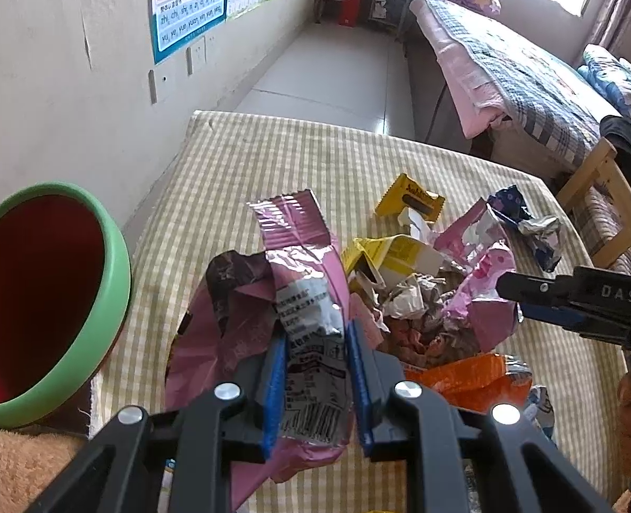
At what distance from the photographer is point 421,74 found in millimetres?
1250

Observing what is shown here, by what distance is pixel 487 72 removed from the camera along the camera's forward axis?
0.608m

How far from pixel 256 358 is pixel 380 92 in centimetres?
158.5

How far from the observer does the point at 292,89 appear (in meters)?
1.297

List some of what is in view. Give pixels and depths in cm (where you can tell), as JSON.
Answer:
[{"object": "long pink foil wrapper", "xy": [307, 281], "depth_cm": 11.0}, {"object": "green-rimmed red bin", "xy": [33, 302]}, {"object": "bed", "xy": [507, 65], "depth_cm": 69.1}]

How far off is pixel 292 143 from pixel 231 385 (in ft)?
1.105

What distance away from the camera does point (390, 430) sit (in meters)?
0.067

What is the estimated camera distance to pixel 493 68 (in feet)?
2.040

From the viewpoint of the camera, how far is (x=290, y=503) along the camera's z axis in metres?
0.172

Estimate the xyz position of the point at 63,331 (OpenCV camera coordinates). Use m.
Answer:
(-0.338, 0.102, 0.329)

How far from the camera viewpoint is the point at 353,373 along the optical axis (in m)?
0.091

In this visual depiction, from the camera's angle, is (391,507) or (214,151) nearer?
(391,507)

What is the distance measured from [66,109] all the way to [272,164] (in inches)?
15.43

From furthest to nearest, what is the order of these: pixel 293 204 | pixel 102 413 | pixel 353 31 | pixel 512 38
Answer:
pixel 353 31 → pixel 512 38 → pixel 102 413 → pixel 293 204

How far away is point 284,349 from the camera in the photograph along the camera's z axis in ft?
0.330

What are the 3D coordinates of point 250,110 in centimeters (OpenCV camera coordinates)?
(-25.6, -56.5, 115.4)

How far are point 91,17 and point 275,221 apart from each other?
1.838 feet

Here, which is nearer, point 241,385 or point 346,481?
point 241,385
